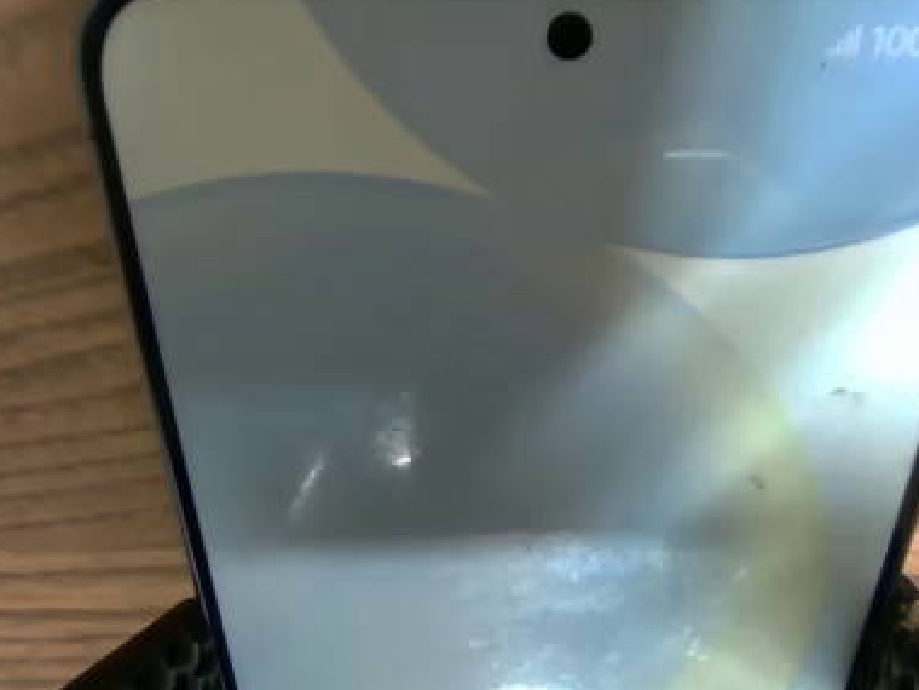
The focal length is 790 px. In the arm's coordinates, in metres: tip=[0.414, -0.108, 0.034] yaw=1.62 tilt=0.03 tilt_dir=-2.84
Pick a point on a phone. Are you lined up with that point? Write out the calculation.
Phone: at (559, 209)
Spot straight below the gripper: (501, 643)
Offset right in the picture ≈ 0.005 m
Offset up in the picture ≈ 0.055 m
Picture right, in the arm's axes = (cos(yaw), sin(yaw)) = (cos(1.62), sin(1.62)) = (-0.049, 0.999)
Picture up, in the arm's axes = (-sin(yaw), cos(yaw)) = (-0.999, -0.049)
Move = offset right * picture right + offset up * picture up = 0.005 * (-0.049, 0.999) + 0.055 * (-0.999, -0.049) = (-0.055, 0.002) m
Target = tip + move = (0.414, -0.108) + (-0.055, 0.002) = (0.359, -0.106) m
Distance to move = sqrt((-0.055)^2 + 0.002^2) = 0.055 m
Lined up (within 0.02 m)? 0.055 >= 0.02, so no
